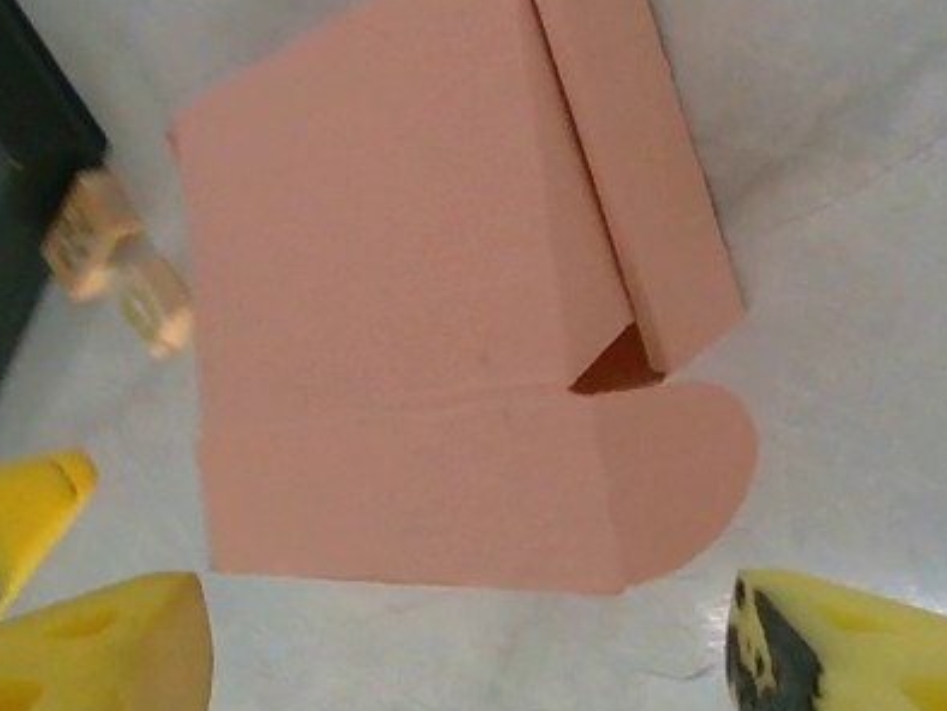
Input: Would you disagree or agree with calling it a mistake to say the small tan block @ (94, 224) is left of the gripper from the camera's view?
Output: Disagree
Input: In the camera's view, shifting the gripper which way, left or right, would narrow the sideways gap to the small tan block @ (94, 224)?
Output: Left
